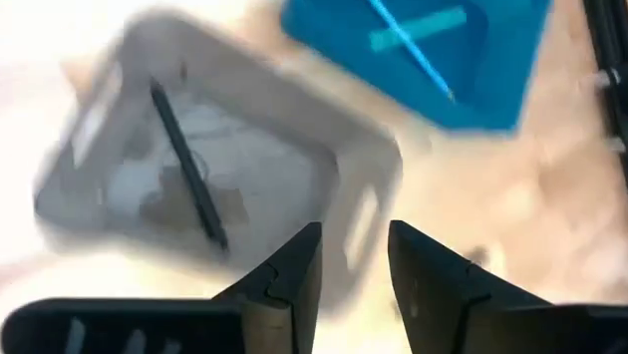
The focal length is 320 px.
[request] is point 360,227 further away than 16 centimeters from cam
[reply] yes
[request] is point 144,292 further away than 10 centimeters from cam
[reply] yes
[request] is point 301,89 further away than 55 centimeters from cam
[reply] no
